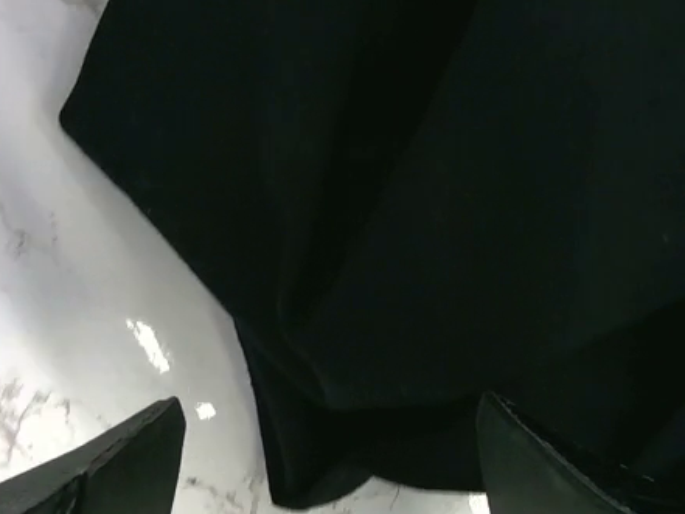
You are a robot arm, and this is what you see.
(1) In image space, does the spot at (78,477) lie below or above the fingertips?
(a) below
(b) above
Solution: (a) below
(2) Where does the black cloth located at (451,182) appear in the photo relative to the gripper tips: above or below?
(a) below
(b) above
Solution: (b) above
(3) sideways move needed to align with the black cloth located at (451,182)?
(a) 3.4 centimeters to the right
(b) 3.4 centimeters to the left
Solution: (a) 3.4 centimeters to the right
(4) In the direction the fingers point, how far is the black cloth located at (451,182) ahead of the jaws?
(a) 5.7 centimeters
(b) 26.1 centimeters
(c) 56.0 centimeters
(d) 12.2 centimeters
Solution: (a) 5.7 centimeters
